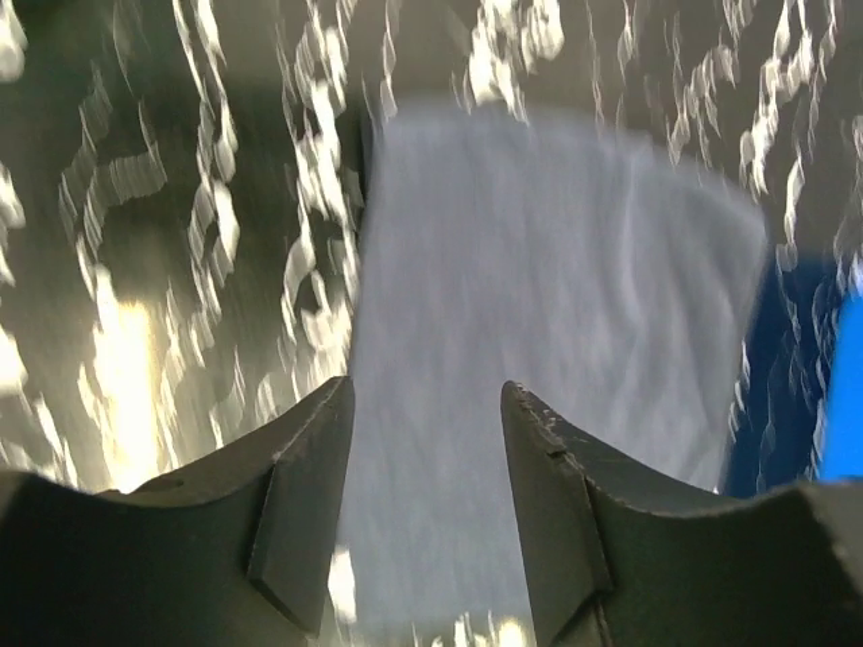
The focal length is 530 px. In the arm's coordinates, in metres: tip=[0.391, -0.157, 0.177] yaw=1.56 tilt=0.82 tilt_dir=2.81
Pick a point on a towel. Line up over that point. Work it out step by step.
Towel: pixel (540, 297)
Going straight down, the gripper lands at: (337, 332)
Error right in the picture ≈ 0.132 m
Error up in the picture ≈ 0.020 m
Picture right, in the arm's axes = (cos(yaw), sin(yaw)) = (cos(1.56), sin(1.56)) = (0.011, 1.000)
Picture up, in the arm's axes = (-sin(yaw), cos(yaw)) = (-1.000, 0.011)
Move = error right · picture right + error up · picture up = 0.132 · (0.011, 1.000) + 0.020 · (-1.000, 0.011) = (-0.019, 0.132) m
Goal = tip + move = (0.391, -0.157) + (-0.019, 0.132) = (0.372, -0.025) m
Length of the move = √((-0.019)² + 0.132²) = 0.133 m
Lined up already (within 0.02 m)? 0.133 ≥ 0.02, so no
